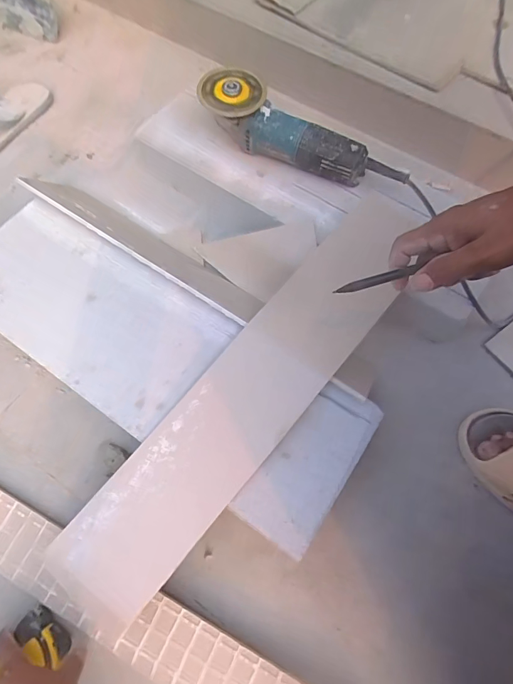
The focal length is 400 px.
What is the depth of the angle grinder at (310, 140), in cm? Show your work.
Opposite edges: (218, 69), (400, 183)
Actual span: about 32.5 cm
Span in pixels = sqrt((400 - 218)^2 + (183 - 69)^2) = 215 px
Depth = focal length * actual span / span in pixels = 400 * 32.5 / 215 = 60.5 cm
